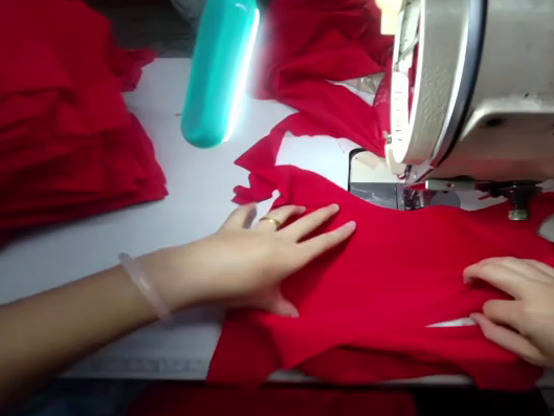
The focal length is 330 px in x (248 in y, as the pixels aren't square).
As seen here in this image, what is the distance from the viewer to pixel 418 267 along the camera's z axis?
270 mm

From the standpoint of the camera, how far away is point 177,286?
0.196 meters

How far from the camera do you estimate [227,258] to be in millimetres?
217

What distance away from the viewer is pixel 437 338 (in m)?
0.234

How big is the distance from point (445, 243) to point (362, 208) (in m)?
0.094

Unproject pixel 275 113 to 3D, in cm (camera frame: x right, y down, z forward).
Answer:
(0.2, -15.5, 42.1)

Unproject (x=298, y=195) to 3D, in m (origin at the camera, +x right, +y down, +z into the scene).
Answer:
(0.023, -0.017, 0.344)

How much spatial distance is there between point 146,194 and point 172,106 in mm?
180

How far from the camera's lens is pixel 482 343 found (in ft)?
0.730

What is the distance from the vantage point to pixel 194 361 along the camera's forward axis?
292 mm

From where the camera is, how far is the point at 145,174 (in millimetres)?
359

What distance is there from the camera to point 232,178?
0.383 m

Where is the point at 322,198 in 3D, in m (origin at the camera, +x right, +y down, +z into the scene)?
(0.049, -0.013, 0.340)

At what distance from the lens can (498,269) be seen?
0.210 metres
